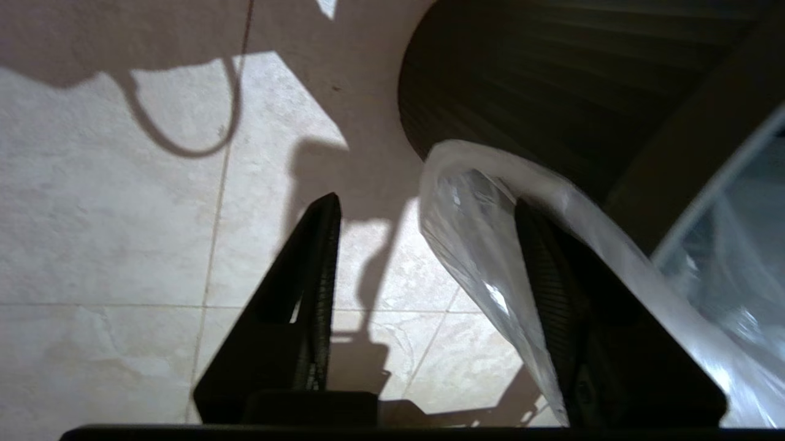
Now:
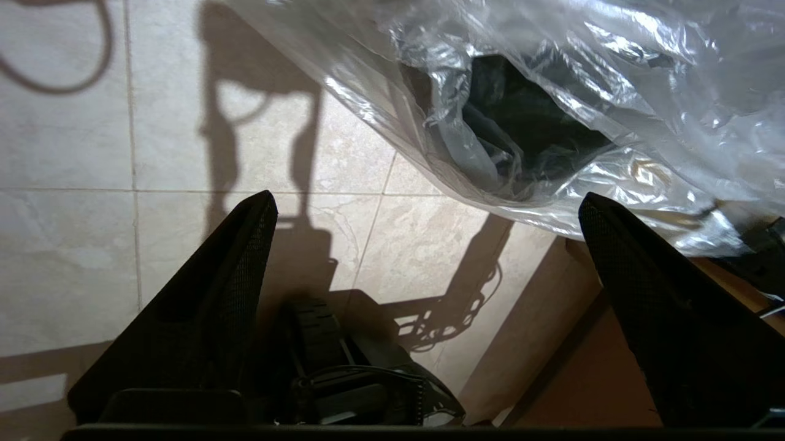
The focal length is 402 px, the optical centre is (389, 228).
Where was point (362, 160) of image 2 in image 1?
[430, 281]
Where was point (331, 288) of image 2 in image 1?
[380, 397]
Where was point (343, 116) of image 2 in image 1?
[418, 241]
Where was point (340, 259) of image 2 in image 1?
[393, 371]
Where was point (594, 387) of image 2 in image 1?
out of view
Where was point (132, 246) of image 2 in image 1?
[192, 356]
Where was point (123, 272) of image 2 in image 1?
[179, 379]
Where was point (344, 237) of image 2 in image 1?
[402, 351]
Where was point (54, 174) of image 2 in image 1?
[133, 292]
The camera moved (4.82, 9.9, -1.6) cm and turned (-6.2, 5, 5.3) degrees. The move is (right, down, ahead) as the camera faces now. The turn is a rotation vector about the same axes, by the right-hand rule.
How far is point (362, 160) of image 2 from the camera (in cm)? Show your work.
Same point in image 1: (430, 281)
Lens distortion: small
With the camera's turn undone = (430, 281) rotated by (6.2, -5, -5.3) degrees = (397, 235)
Disparity in y = 235 - 160 = 75 px
Pixels from centre = 235 - 228 = 7 px
Depth = (focal length * move down - pixels from centre * move ahead) / disparity = (402 * 9.9 - 7 * (-1.6)) / 75 = (3979.8 - (-11.2)) / 75 = 3991 / 75 = 53.2 cm
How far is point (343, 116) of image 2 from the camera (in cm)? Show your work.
Same point in image 1: (418, 241)
Lens distortion: small
With the camera's turn undone = (418, 241) rotated by (6.2, -5, -5.3) degrees = (382, 196)
Disparity in y = 196 - 116 = 80 px
Pixels from centre = 196 - 228 = -32 px
Depth = (focal length * move down - pixels from centre * move ahead) / disparity = (402 * 9.9 - (-32) * (-1.6)) / 80 = (3979.8 - 51.2) / 80 = 3928.6 / 80 = 49.1 cm
